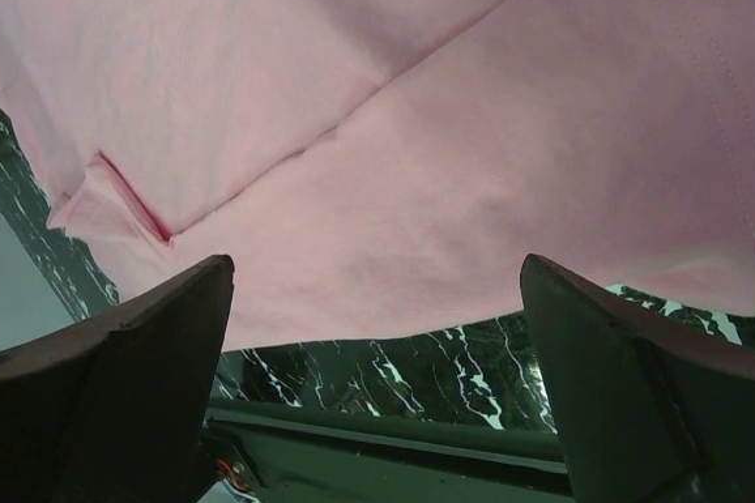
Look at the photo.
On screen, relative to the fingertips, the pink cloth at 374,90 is higher.
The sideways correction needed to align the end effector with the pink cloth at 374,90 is 0.001 meters to the left.
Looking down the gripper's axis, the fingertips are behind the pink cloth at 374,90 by 0.100 meters.
